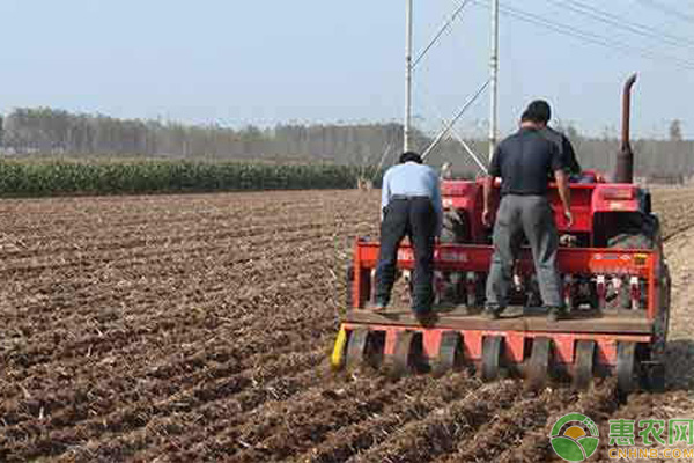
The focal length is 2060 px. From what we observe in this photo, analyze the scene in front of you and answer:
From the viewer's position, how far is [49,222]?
4219cm

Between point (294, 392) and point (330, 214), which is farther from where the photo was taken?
point (330, 214)

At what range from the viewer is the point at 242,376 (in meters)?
15.2

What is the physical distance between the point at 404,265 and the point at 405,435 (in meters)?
4.37

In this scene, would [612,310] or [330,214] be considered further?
[330,214]

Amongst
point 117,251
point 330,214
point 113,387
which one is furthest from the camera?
point 330,214

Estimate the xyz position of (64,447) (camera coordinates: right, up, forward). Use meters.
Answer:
(-1.63, -1.24, 11.85)

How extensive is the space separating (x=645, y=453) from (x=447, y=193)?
17.0 feet

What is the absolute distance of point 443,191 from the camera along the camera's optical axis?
1702cm

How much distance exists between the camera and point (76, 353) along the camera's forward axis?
16.7m

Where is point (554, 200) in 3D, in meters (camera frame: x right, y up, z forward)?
(1.66, 0.24, 16.39)

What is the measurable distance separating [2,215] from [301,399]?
1308 inches

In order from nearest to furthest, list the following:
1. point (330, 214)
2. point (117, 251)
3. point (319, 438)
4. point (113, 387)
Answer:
point (319, 438) < point (113, 387) < point (117, 251) < point (330, 214)

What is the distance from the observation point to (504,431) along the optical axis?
12.5m

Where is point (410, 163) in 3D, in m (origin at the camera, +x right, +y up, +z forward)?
(0.49, 0.53, 16.12)

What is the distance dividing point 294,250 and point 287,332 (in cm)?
1477

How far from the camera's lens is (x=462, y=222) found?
17.4 metres

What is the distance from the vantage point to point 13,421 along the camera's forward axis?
12766mm

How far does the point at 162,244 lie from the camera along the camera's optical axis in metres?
34.5

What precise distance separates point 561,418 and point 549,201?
329 cm

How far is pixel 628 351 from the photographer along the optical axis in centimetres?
1441

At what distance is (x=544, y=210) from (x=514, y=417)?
2380 mm

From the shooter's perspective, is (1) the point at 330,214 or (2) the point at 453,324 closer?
(2) the point at 453,324
